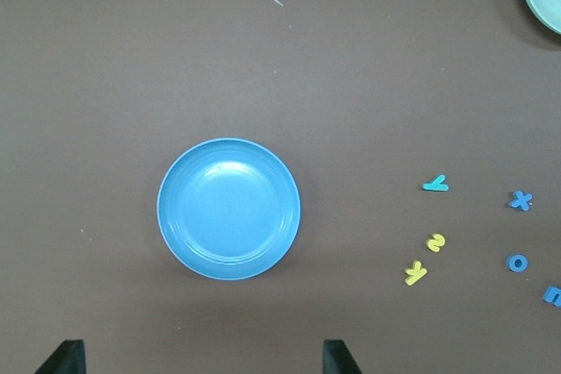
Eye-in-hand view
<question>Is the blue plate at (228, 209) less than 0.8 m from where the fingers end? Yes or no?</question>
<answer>yes</answer>
